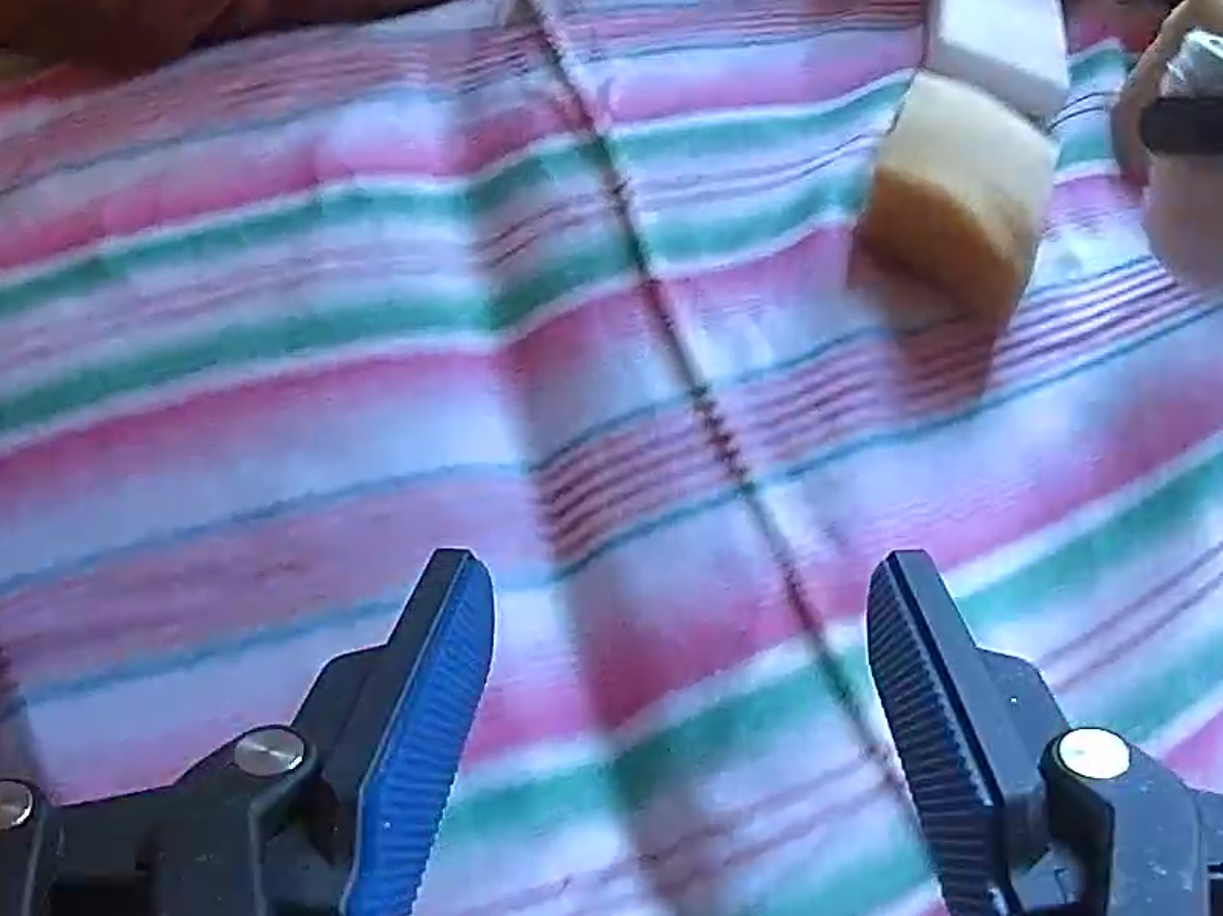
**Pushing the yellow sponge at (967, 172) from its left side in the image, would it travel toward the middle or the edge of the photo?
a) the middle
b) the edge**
b) the edge

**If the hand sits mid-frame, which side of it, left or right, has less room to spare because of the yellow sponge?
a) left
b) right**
b) right

